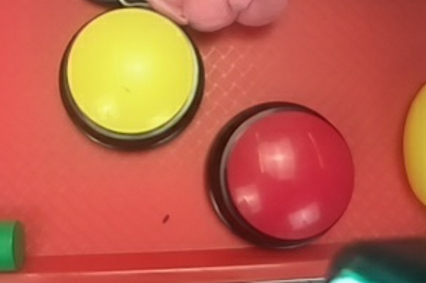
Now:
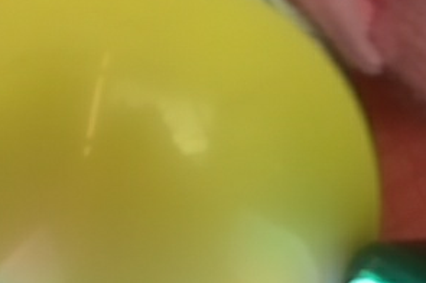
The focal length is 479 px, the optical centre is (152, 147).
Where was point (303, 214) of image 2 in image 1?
[172, 53]
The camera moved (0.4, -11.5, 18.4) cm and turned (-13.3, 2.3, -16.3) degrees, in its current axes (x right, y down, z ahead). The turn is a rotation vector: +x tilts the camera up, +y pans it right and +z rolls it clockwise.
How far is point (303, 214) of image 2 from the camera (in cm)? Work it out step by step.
Match in image 1: (172, 53)
Lens distortion: small
With the camera's turn undone = (172, 53) rotated by (13.3, -2.3, 16.3) degrees = (198, -61)
Disparity in y = -61 - 214 = -275 px
Pixels from centre = -61 - 147 = -208 px
Depth = (focal length * move down - pixels from centre * move ahead) / disparity = (479 * (-11.5) - (-208) * 18.4) / (-275) = (-5508.5 - (-3827.2)) / (-275) = -1681.3 / (-275) = 6.1 cm
